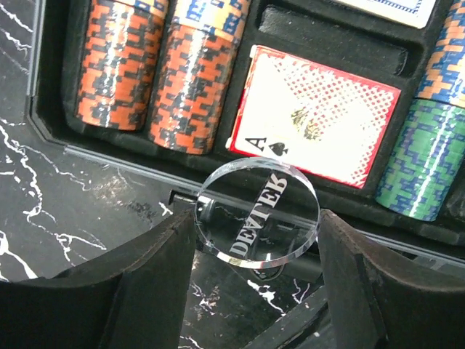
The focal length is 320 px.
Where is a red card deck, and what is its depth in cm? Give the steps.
Position in the image: (315, 112)
Endpoints: (242, 97), (381, 137)
Size in pixels = √((381 - 242)² + (137 - 97)²) = 145 px
True size ≈ 8.9 cm
Distance = focal length · true size / size in pixels = 320 · 8.9 / 145 = 19.6 cm
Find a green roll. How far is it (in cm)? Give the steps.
Position in the image: (441, 125)
Endpoints: (404, 214), (449, 105)
Size in pixels = √((449 - 404)² + (214 - 105)²) = 118 px
True size ≈ 6.7 cm
Distance = focal length · true size / size in pixels = 320 · 6.7 / 118 = 18.2 cm
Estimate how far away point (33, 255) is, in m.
0.254
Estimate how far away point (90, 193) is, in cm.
23.9
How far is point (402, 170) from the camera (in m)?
0.188
